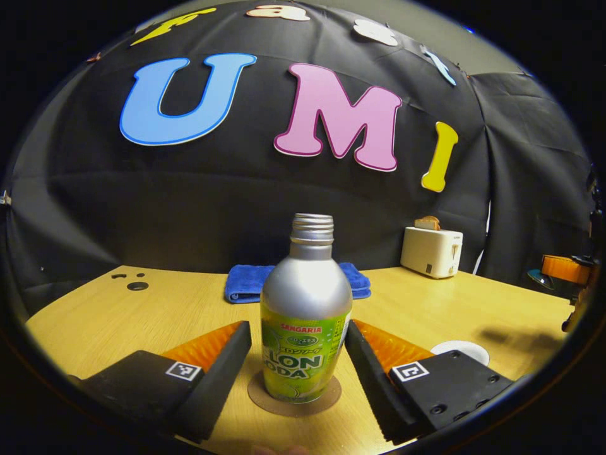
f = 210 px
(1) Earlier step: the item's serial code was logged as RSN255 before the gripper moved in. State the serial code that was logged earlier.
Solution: RSN255
(2) Please report the distance between the lens and the spot at (363, 181).
Solution: about 20.1 in
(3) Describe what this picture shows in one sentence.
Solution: A two-jawed gripper is positioned around a silver and green soda bottle on a wooden table, with a toaster, a blue towel and colourful letters on a black curtain behind it.
(4) Give me the range from the camera to the bottle seen at (305, 329).
Solution: about 4.0 in
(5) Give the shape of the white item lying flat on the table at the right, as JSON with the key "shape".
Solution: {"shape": "round"}
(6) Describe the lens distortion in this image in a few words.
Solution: Strong fisheye distortion, dark corners
(7) Give an estimate of the distance between the bottle seen at (305, 329) and the spot at (142, 329).
Solution: about 11.5 in
